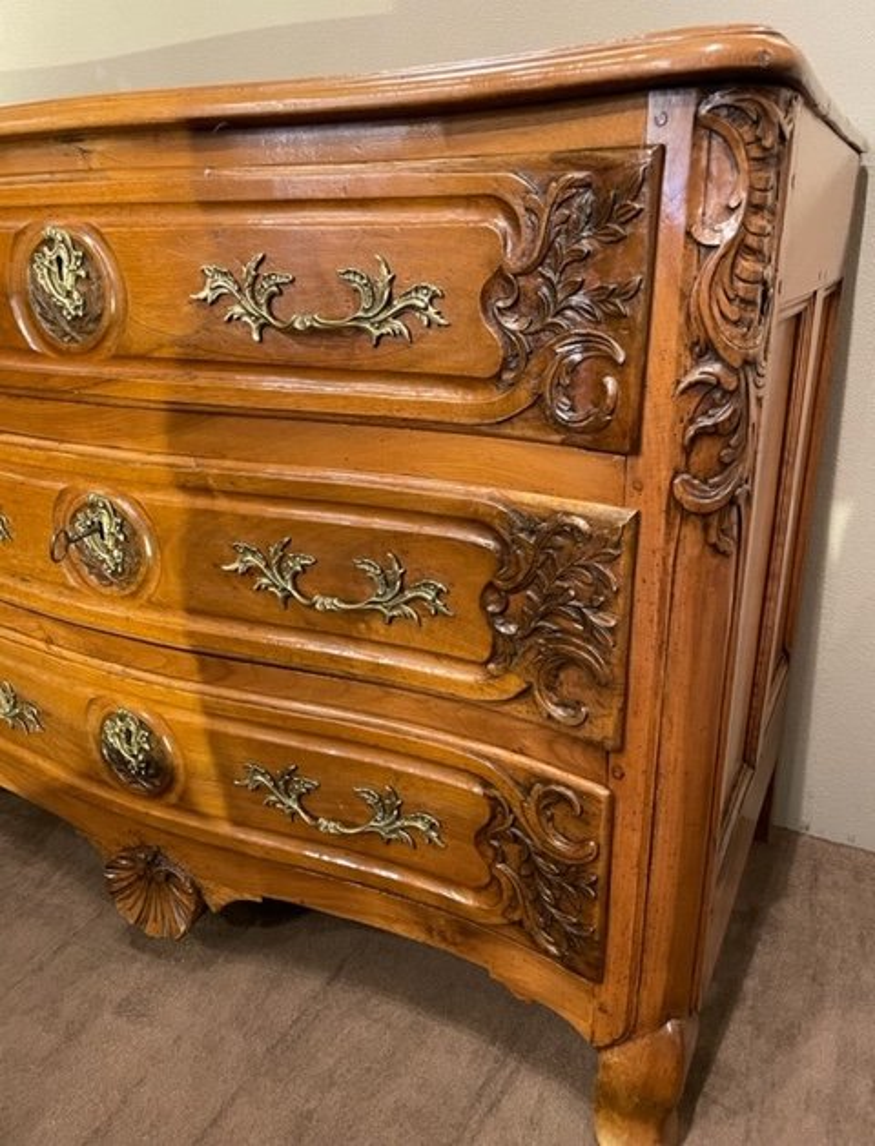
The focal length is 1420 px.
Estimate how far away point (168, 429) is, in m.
1.357
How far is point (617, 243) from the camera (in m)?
1.109
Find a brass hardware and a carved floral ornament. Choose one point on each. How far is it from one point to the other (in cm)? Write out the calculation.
Brass hardware: at (365, 316), depth ~ 121.2 cm
Carved floral ornament: at (731, 308), depth ~ 110.6 cm
Gap in the image plane ~ 29.1 cm
Depth gap = 121.2 - 110.6 = 10.6 cm
Total distance = sqrt(gap in the image plane**2 + depth gap**2) = sqrt(29.1**2 + 10.6**2) = 31.0 cm
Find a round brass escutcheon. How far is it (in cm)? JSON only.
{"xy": [64, 286], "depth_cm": 133.5}
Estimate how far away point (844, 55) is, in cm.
162.8
